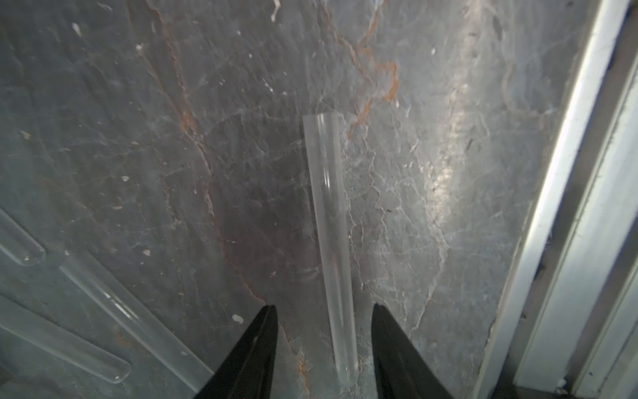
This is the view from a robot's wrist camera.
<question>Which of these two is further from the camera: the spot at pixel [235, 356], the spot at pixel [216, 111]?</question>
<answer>The spot at pixel [216, 111].</answer>
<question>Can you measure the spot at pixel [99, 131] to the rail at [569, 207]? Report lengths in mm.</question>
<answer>237 millimetres.</answer>
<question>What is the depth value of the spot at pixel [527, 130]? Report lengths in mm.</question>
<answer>91 millimetres.</answer>
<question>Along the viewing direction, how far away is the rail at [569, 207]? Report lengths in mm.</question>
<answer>97 millimetres.</answer>
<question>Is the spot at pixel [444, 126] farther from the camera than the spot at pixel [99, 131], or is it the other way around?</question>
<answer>The spot at pixel [99, 131].</answer>
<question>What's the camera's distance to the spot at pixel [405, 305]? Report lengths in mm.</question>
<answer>124 millimetres.</answer>
